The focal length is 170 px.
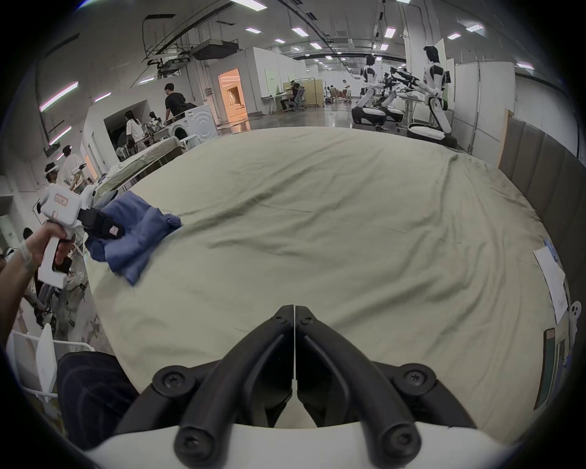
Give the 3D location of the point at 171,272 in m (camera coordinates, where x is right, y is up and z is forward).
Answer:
(-0.195, -0.060, 0.231)

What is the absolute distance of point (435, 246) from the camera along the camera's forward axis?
20.9 centimetres

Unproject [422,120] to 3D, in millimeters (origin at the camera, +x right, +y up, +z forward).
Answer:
(3781, 3318, 3384)

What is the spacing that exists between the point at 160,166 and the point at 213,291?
215.9 centimetres

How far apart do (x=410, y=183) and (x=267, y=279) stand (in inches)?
14.89

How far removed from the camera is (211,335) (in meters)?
0.162

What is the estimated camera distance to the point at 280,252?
24.0 centimetres

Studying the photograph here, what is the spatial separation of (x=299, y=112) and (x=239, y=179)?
254.81 inches

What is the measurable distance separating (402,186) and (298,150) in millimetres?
361

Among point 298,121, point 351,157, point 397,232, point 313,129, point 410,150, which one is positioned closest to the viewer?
point 397,232

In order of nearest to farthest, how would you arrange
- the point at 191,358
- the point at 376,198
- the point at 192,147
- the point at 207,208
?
the point at 191,358 → the point at 376,198 → the point at 207,208 → the point at 192,147

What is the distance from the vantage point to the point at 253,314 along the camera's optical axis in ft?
0.590

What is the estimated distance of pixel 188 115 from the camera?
1878 millimetres

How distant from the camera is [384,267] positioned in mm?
201

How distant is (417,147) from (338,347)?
0.835 m

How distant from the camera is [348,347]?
0.215ft

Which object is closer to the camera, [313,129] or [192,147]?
[313,129]

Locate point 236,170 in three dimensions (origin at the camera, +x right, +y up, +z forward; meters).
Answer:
(-0.172, 0.193, 0.485)

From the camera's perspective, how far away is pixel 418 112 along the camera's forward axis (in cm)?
321.7

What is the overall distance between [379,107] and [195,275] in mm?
5132

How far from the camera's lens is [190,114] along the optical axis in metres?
1.895

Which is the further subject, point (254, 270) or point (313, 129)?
point (313, 129)

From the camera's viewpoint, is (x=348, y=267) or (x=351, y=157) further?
(x=351, y=157)
